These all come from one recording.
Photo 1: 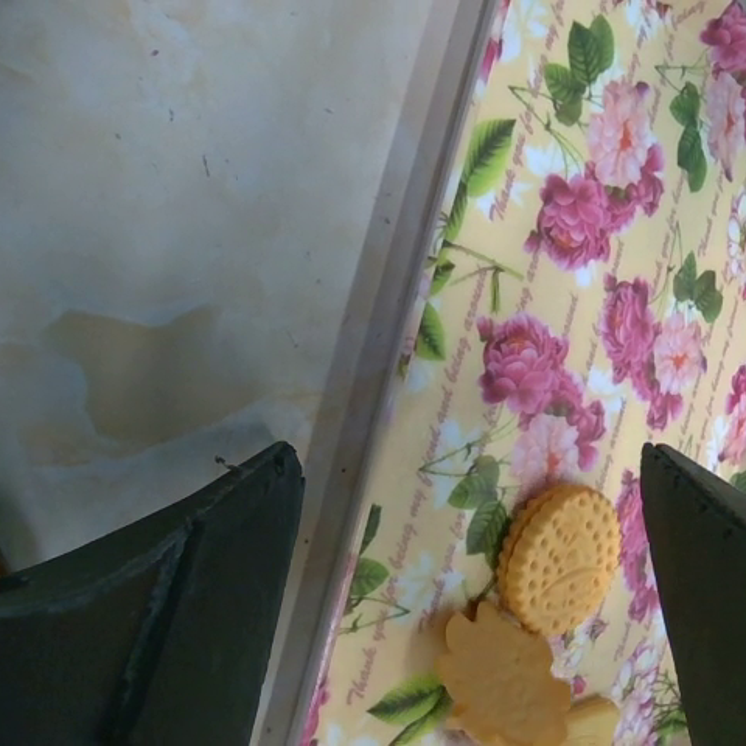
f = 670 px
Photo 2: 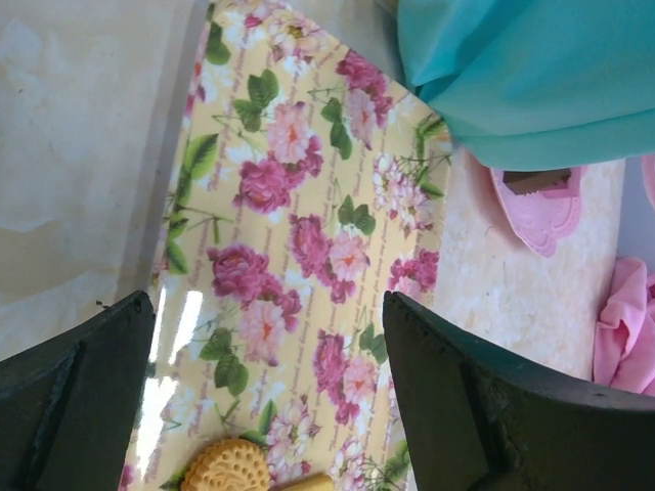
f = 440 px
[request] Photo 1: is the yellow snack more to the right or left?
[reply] Right
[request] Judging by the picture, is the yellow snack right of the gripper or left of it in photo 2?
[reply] Left
